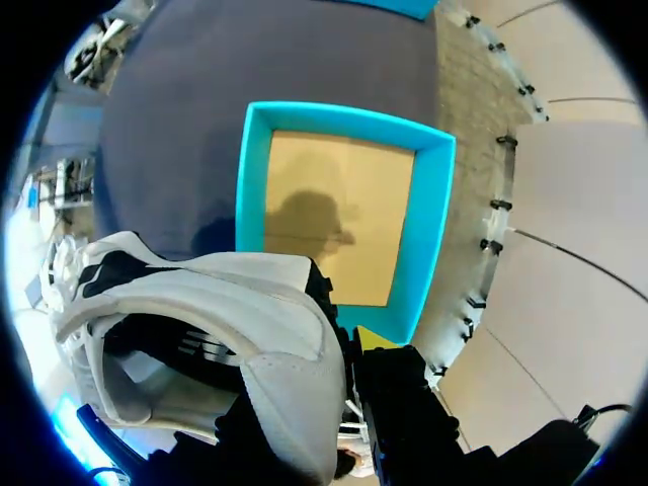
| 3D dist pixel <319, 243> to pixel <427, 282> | 22.2 centimeters |
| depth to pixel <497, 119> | 106.5 centimeters |
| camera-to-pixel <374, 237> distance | 43.6 centimeters |
